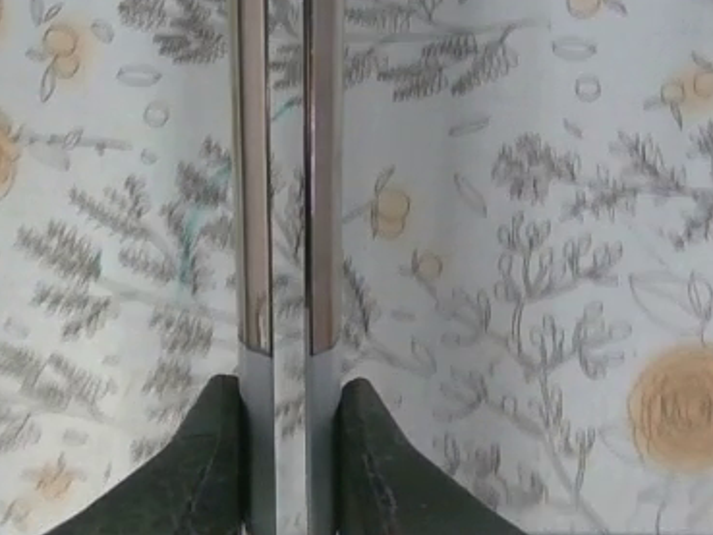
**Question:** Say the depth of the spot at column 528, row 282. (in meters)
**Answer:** The spot at column 528, row 282 sits about 0.241 m away.

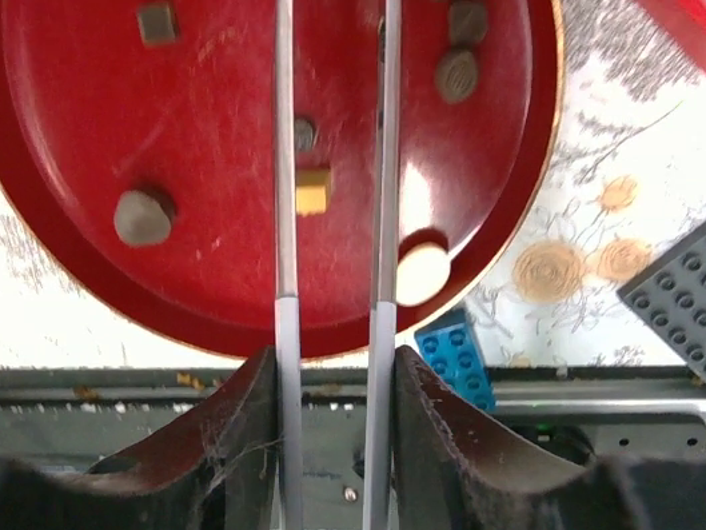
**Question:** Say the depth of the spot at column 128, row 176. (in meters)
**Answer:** The spot at column 128, row 176 sits about 0.333 m away.

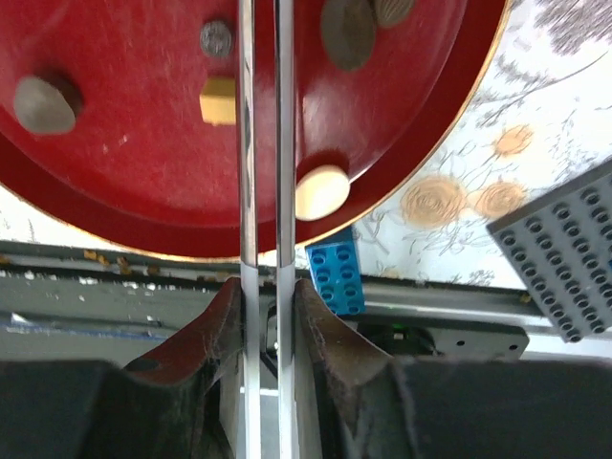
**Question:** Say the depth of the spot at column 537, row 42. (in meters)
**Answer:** The spot at column 537, row 42 sits about 0.215 m away.

